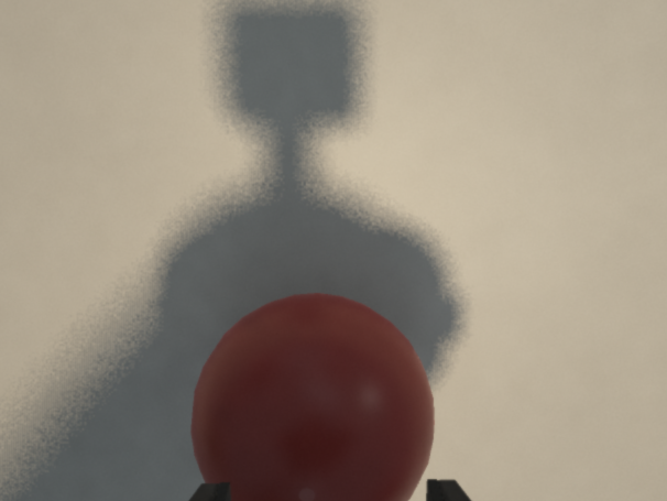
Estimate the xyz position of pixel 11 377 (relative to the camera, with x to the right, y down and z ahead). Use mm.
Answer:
(-125, 49, 186)

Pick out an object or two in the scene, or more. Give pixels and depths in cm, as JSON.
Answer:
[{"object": "ball", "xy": [314, 412], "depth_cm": 11.3}]

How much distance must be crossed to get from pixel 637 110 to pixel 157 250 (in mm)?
175

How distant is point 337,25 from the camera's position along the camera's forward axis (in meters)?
0.16

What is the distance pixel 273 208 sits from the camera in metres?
0.17

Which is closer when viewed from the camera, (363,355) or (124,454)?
(363,355)

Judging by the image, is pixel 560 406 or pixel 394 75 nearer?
pixel 394 75

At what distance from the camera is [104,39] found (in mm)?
160

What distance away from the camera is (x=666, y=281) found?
6.94 inches

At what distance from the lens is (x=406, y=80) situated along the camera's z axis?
6.39 inches

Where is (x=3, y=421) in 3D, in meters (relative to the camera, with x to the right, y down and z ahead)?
(-0.131, 0.068, 0.189)

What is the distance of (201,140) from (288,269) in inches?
2.15

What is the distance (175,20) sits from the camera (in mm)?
159

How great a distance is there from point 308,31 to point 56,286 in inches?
5.10

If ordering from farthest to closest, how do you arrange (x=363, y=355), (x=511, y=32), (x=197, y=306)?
(x=197, y=306), (x=511, y=32), (x=363, y=355)

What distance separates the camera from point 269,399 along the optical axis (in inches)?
4.54

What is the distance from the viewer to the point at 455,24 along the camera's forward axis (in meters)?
0.16
